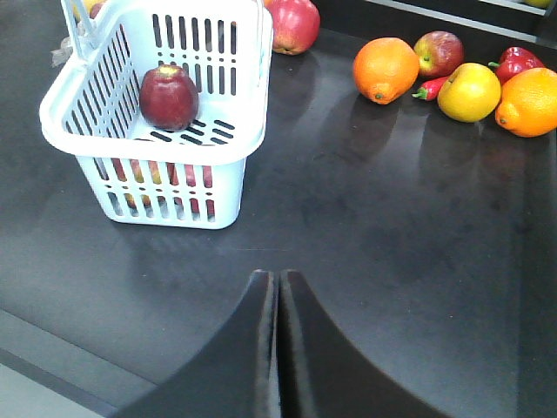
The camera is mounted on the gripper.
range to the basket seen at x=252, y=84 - 44 centimeters
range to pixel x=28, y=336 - 39 centimeters
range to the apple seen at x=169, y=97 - 53 centimeters
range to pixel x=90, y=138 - 36 centimeters
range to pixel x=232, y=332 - 8 centimeters
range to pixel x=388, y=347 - 42 centimeters
